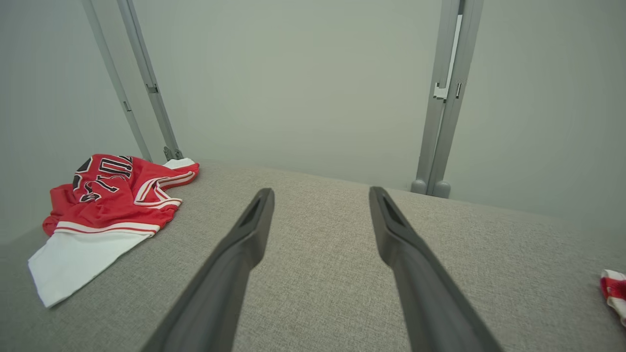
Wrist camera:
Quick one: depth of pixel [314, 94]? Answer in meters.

Its depth is about 0.62 m.

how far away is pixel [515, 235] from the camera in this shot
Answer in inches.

Roughly 11 in from the viewpoint.

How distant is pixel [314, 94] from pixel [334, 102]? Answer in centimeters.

That's roughly 6 cm.

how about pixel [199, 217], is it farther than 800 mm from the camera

no

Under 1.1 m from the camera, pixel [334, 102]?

yes

